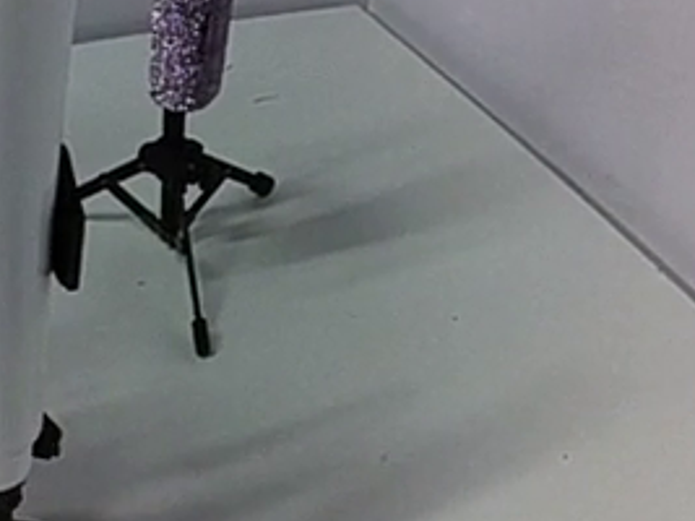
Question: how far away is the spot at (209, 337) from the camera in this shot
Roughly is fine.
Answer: 0.56 m

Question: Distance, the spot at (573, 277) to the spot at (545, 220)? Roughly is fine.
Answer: 0.07 m

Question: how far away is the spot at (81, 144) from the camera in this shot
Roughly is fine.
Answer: 0.69 m

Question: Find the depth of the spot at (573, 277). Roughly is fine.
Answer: 0.65 m

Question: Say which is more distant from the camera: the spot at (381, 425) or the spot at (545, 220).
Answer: The spot at (545, 220)

